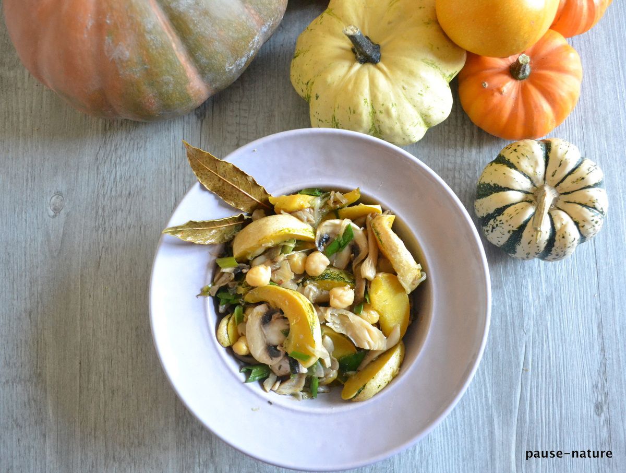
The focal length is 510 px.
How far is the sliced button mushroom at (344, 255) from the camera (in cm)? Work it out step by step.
Endpoints: (315, 242), (367, 242)
Actual size ≈ 3.4 cm
Size in pixels = 367 − 315 = 52 px
Depth = focal length × actual size / size in pixels = 510 × 3.4 / 52 = 33.3 cm
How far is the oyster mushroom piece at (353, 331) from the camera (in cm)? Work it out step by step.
Endpoints: (321, 307), (386, 349)
Actual size ≈ 4.8 cm
Size in pixels = √((386 − 321)² + (349 − 307)²) = 77 px
Depth = focal length × actual size / size in pixels = 510 × 4.8 / 77 = 31.8 cm
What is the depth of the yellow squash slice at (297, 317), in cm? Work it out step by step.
Endpoints: (265, 285), (324, 358)
Actual size ≈ 5.6 cm
Size in pixels = √((324 − 265)² + (358 − 285)²) = 94 px
Depth = focal length × actual size / size in pixels = 510 × 5.6 / 94 = 30.4 cm
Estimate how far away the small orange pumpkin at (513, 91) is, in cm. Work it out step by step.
Endpoints: (458, 83), (582, 83)
Actual size ≈ 9.0 cm
Size in pixels = 582 − 458 = 124 px
Depth = focal length × actual size / size in pixels = 510 × 9.0 / 124 = 37.0 cm
